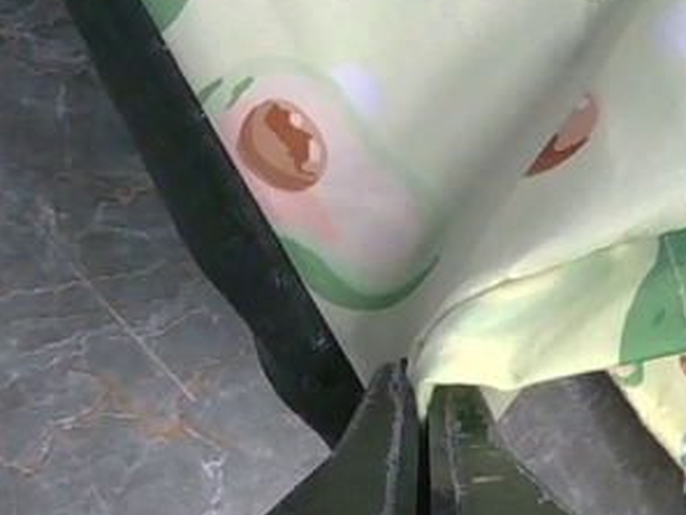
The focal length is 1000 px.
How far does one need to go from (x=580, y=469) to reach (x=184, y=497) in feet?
0.669

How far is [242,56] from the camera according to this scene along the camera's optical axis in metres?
0.152

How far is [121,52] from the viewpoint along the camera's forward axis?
160 millimetres

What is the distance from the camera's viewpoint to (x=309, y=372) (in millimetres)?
152

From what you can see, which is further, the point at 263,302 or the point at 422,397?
the point at 263,302

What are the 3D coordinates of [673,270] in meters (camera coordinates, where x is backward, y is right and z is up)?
(-0.142, 0.048, -0.002)

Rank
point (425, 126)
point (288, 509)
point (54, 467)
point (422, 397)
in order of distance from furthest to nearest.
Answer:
1. point (54, 467)
2. point (425, 126)
3. point (422, 397)
4. point (288, 509)

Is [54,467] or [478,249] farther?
[54,467]

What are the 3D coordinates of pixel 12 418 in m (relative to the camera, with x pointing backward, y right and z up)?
(-0.319, -0.101, -0.050)

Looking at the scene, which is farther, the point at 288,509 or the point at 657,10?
the point at 657,10

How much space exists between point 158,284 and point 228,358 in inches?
1.45

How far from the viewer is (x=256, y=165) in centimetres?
15.0

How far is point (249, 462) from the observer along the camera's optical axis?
14.27 inches

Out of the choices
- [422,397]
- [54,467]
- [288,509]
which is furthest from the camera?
[54,467]

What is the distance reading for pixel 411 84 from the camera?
0.151 meters

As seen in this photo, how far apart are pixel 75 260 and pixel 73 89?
0.062 metres

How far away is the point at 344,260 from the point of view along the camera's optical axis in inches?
5.88

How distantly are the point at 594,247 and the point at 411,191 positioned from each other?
31 mm

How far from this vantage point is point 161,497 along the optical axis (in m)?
0.341

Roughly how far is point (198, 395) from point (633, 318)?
9.29 inches

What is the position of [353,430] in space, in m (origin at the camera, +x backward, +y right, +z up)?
(-0.115, 0.001, -0.020)

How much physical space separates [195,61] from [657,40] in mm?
67

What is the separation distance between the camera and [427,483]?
0.106 m
